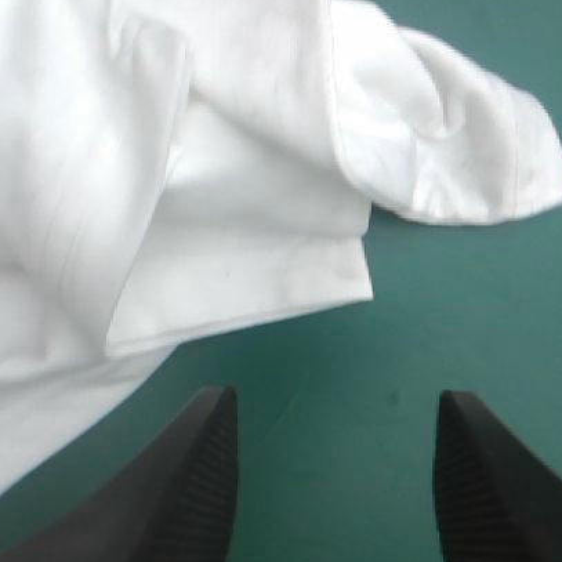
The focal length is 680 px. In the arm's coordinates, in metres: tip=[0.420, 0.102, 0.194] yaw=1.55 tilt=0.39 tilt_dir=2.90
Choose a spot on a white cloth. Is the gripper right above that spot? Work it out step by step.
White cloth: at (142, 97)
Going straight down, the gripper lands at: (304, 358)
Offset right in the picture ≈ -0.050 m
Offset up in the picture ≈ 0.078 m
Picture right, in the arm's axes = (cos(yaw), sin(yaw)) = (cos(1.55), sin(1.55)) = (0.021, 1.000)
Picture up, in the arm's axes = (-sin(yaw), cos(yaw)) = (-1.000, 0.021)
Move = offset right × picture right + offset up × picture up = -0.050 × (0.021, 1.000) + 0.078 × (-1.000, 0.021) = (-0.079, -0.048) m
Target = tip + move = (0.420, 0.102) + (-0.079, -0.048) = (0.341, 0.054) m
Length of the move = √((-0.079)² + (-0.048)²) = 0.092 m
Lined up (within 0.02 m)? 0.092 ≥ 0.02, so no
